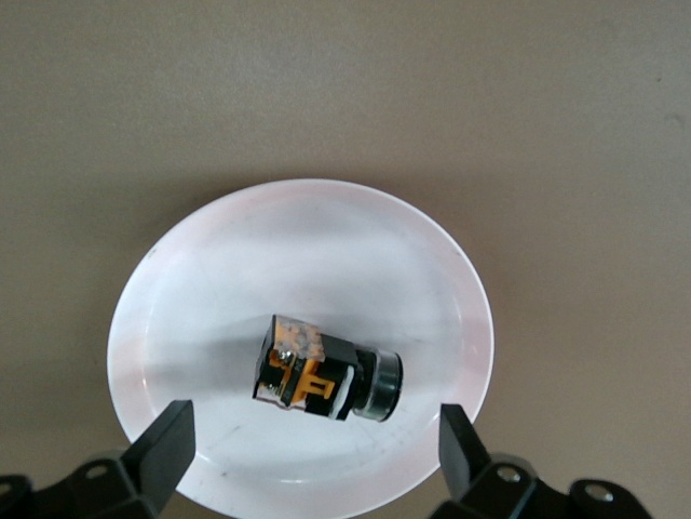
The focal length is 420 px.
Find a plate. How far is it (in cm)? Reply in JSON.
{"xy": [339, 256], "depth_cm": 20.8}
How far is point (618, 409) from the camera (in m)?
0.262
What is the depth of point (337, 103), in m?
0.191
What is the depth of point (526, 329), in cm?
23.7
